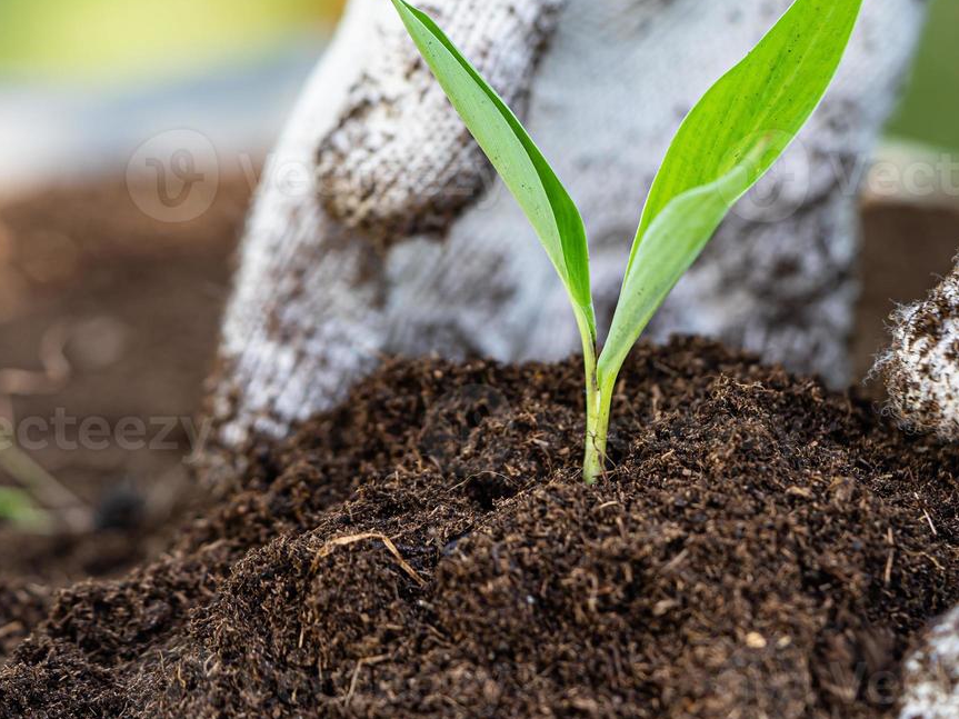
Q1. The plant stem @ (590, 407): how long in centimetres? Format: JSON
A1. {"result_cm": 2.5}

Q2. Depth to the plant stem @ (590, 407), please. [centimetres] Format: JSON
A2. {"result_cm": 25.7}

